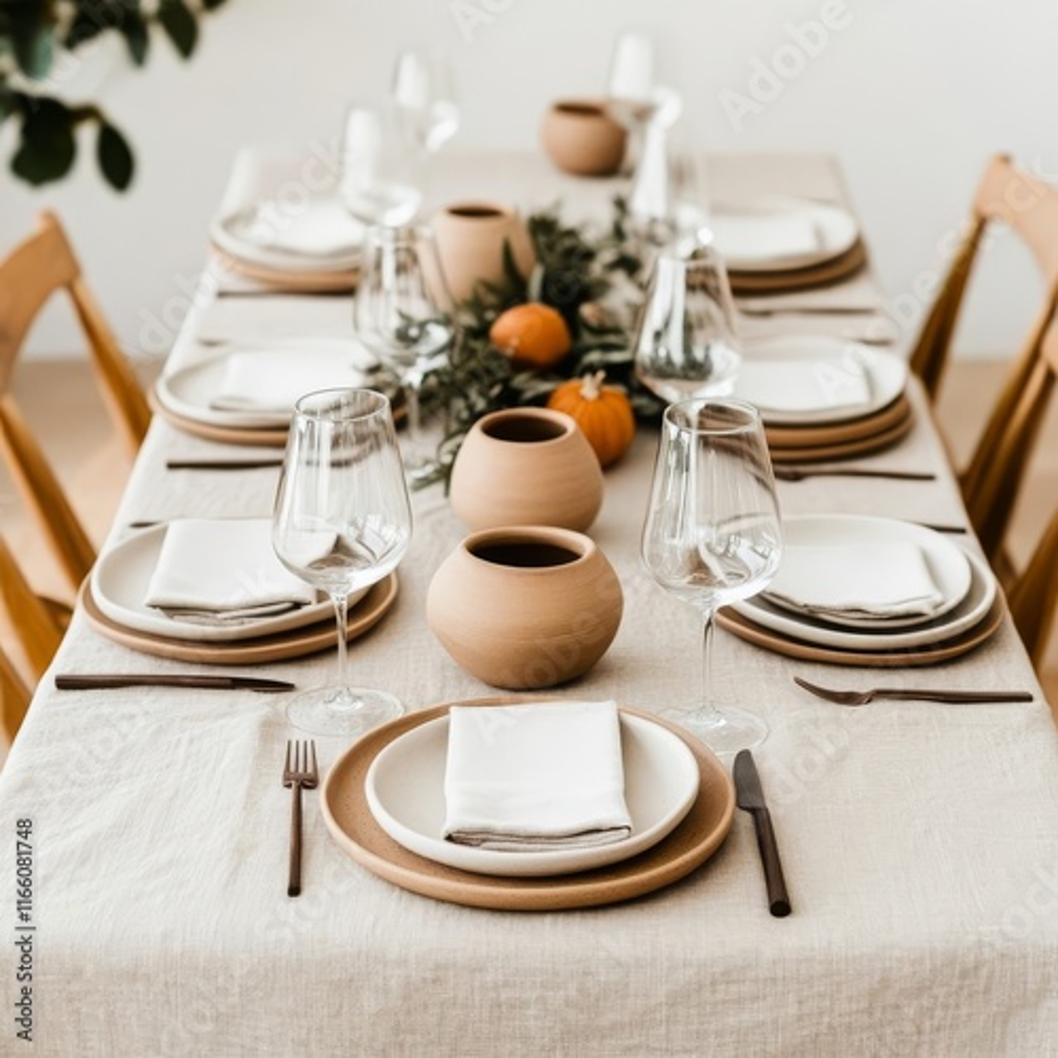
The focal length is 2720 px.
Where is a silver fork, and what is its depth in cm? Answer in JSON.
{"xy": [913, 695], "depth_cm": 218.3}
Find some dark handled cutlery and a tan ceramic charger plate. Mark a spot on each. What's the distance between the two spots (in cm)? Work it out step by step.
Dark handled cutlery: pixel (170, 682), depth ≈ 220.8 cm
Tan ceramic charger plate: pixel (519, 891), depth ≈ 190.0 cm
Offset across the image ≈ 31.2 cm
Depth offset = 220.8 − 190.0 = 30.8 cm
Total distance = √(offset across the image² + depth offset²) = √(31.2² + 30.8²) = 43.8 cm
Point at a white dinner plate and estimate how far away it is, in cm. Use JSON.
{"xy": [424, 803], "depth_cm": 200.8}
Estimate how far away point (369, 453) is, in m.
2.077
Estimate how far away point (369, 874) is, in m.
1.948
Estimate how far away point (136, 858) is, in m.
1.972
